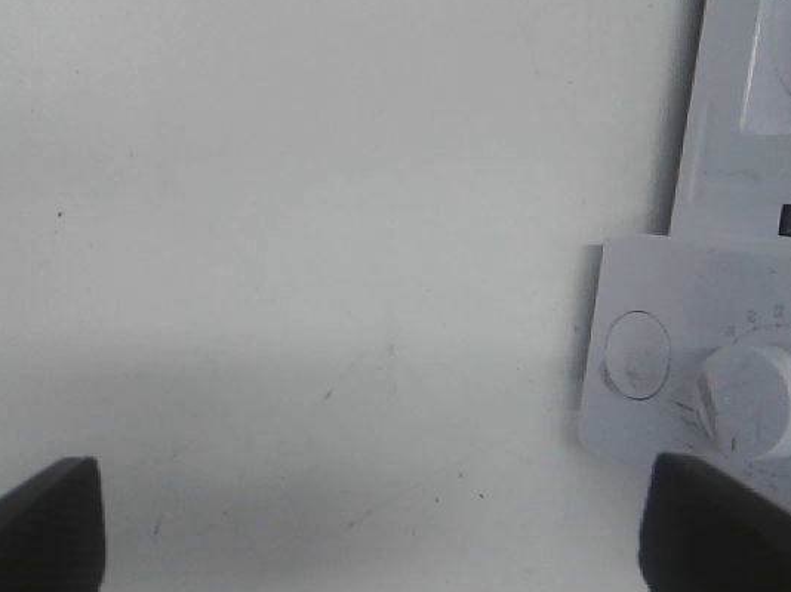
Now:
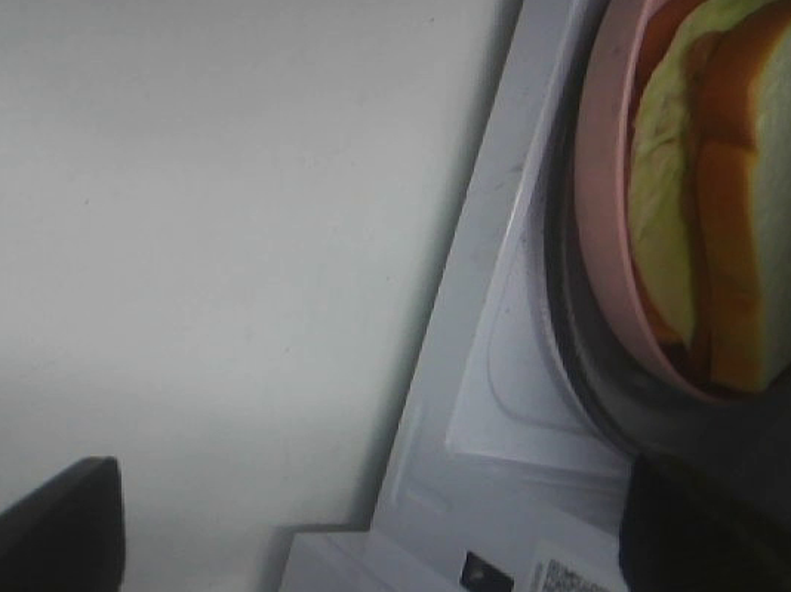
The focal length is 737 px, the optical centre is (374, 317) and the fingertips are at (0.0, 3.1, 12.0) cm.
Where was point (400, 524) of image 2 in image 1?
[703, 214]
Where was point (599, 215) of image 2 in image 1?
out of view
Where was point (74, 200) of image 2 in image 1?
out of view
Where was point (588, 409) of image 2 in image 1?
out of view
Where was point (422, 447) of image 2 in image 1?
[714, 142]
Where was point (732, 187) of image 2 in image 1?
out of view
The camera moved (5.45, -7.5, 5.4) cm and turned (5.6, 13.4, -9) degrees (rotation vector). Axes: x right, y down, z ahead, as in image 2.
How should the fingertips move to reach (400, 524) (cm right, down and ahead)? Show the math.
Match in image 1: (703, 214)
Lens distortion: small
With the camera's turn undone = (703, 214) rotated by (-5.6, -13.4, 9) degrees = (517, 327)
Disparity in y = 327 - 524 = -197 px
Pixels from centre = 327 - 317 = 10 px
Depth = (focal length · move down - pixels from centre · move ahead) / disparity = (737 · (-7.5) - 10 · 5.4) / (-197) = (-5527.5 - 54) / (-197) = -5581.5 / (-197) = 28.3 cm
Right of the camera = (x - centre x) · depth / focal length = (400 - 374) · 28.3 / 737 = 1.0 cm
Down from the camera = (y - centre y) · depth / focal length = (524 - 317) · 28.3 / 737 = 7.9 cm
Offset = (right, down, depth) - fingertips = (1.0, 7.9, 28.3) - (0.0, 3.1, 12.0) = (1.0, 4.8, 16.3) cm
Between the fingers? no
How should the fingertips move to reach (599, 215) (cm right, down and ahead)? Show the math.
Match in image 1: out of view, so can't triangulate
Depth ≈ 25.2 cm
Right of the camera = (x - centre x) · depth / focal length = (599 - 374) · 25.2 / 737 = 7.7 cm
Down from the camera = (y - centre y) · depth / focal length = (215 - 317) · 25.2 / 737 = -3.5 cm
Offset = (right, down, depth) - fingertips = (7.7, -3.5, 25.2) - (0.0, 3.1, 12.0) = (7.7, -6.6, 13.2) cm
Between the fingers? no
